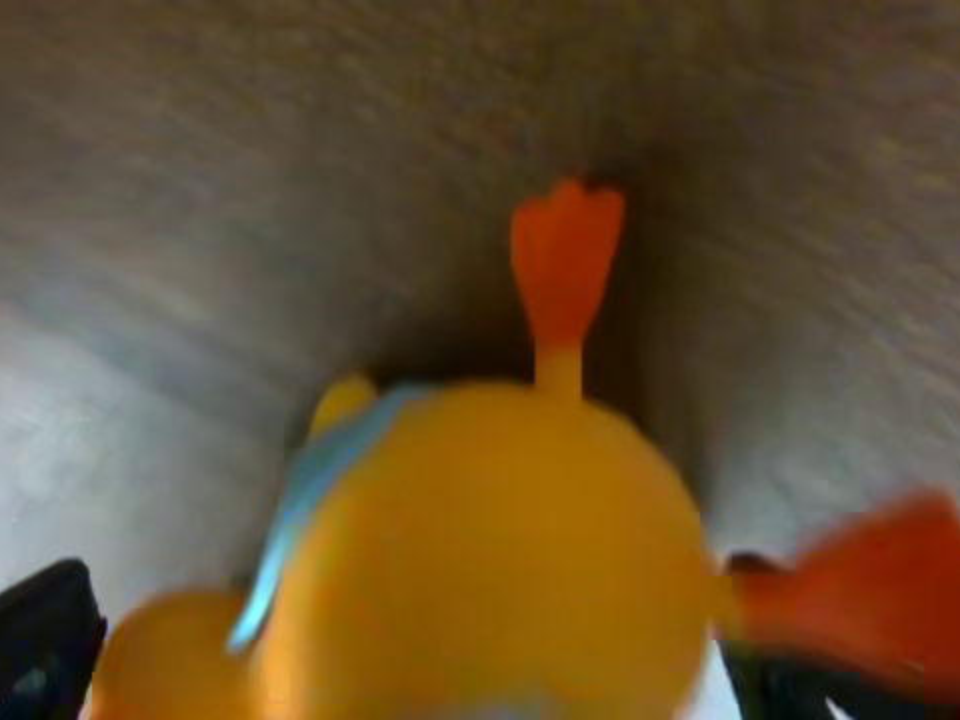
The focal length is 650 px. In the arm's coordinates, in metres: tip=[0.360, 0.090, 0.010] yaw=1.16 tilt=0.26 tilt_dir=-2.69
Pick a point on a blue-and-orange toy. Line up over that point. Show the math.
Blue-and-orange toy: pixel (495, 583)
Going straight down, the gripper lands at: (437, 520)
Gap right in the picture ~ 0.014 m
Gap up in the picture ~ 0.019 m (measured parallel to the ground, though from here the point appears below the landing spot)
Picture right, in the arm's axes = (cos(yaw), sin(yaw)) = (cos(1.16), sin(1.16)) = (0.399, 0.917)
Picture up, in the arm's axes = (-sin(yaw), cos(yaw)) = (-0.917, 0.399)
Move = gap right * picture right + gap up * picture up = 0.014 * (0.399, 0.917) + 0.019 * (-0.917, 0.399) = (-0.012, 0.020) m
New position = tip + move = (0.360, 0.090) + (-0.012, 0.020) = (0.348, 0.110) m
Length of the move = sqrt((-0.012)**2 + 0.020**2) = 0.023 m
Already lined up (within 0.02 m)? 0.023 >= 0.02, so no
